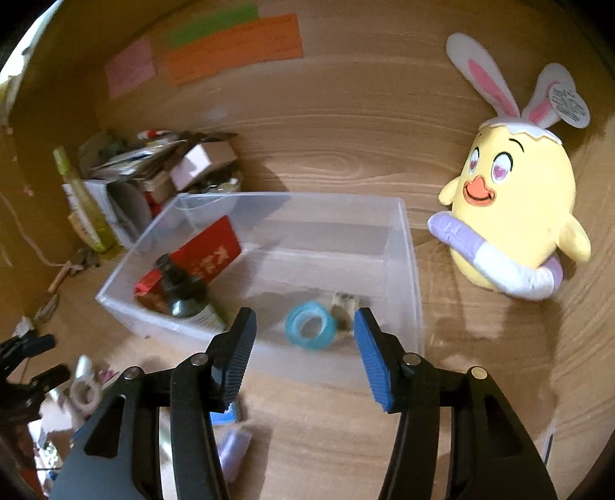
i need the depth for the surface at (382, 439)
13.1 cm
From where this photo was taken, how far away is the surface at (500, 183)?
14.1 cm
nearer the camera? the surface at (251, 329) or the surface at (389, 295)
the surface at (251, 329)
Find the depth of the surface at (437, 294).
21.6 cm
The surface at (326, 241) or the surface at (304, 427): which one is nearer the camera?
the surface at (304, 427)
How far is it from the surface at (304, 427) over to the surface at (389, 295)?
14.4 cm
